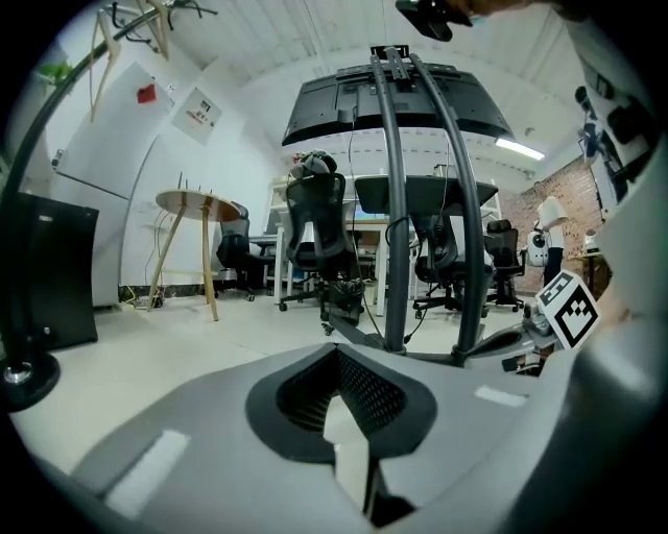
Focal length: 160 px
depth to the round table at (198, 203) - 0.74 m
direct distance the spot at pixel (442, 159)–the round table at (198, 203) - 3.83 m
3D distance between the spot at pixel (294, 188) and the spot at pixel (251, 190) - 1.42 m
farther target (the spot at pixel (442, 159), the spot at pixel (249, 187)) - The spot at pixel (442, 159)
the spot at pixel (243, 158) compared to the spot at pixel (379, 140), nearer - The spot at pixel (243, 158)
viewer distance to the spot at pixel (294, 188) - 1.15 m
